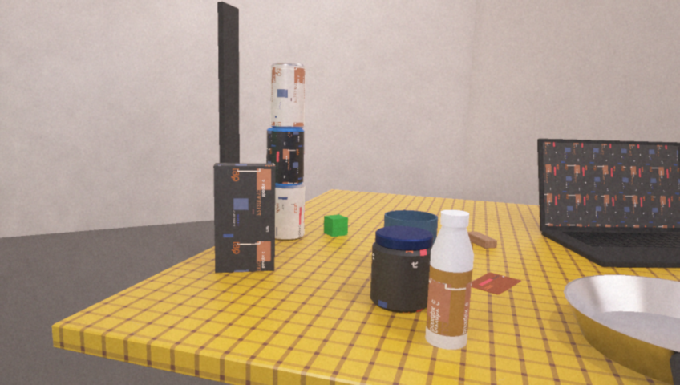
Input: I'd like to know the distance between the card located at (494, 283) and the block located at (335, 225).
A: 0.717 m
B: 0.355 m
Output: B
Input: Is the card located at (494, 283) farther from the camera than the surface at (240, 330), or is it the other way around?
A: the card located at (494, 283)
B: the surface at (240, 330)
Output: A
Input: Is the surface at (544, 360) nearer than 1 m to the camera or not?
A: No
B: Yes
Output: B
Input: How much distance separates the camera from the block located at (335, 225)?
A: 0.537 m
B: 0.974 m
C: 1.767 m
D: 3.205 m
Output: B
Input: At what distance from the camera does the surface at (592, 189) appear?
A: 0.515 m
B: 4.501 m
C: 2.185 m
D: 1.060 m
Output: D
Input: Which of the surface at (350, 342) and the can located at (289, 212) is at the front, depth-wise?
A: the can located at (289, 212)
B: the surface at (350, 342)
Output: B
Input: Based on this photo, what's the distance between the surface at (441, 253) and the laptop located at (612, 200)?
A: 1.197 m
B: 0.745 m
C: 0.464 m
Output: B
